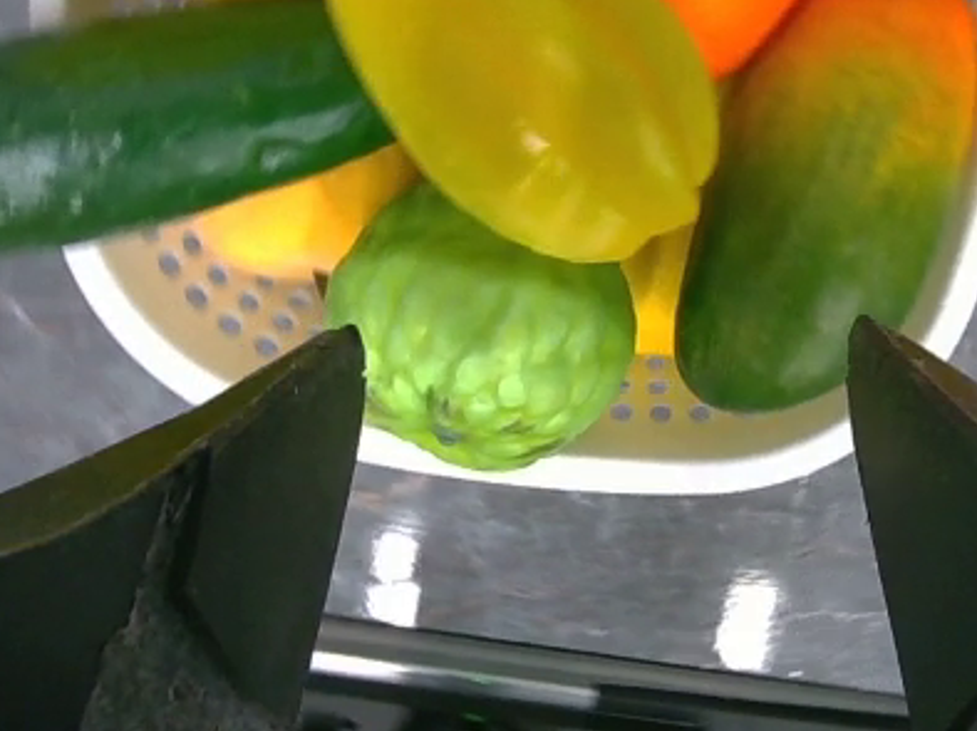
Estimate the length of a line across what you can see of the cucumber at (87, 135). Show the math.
Real size ≈ 4.5 cm
Edge pixels: (66, 33), (108, 234)
Size in pixels = √((108 - 66)² + (234 - 33)²) = 205 px
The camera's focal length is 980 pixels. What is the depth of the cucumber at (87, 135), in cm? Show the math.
Depth = focal length · real size / size in pixels = 980 · 4.5 / 205 = 21.5 cm
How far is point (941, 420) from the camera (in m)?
0.11
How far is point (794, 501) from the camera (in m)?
0.38
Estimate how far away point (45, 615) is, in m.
0.07
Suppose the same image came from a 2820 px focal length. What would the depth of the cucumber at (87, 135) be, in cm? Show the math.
Depth = focal length · real size / size in pixels = 2820 · 4.5 / 205 = 61.9 cm
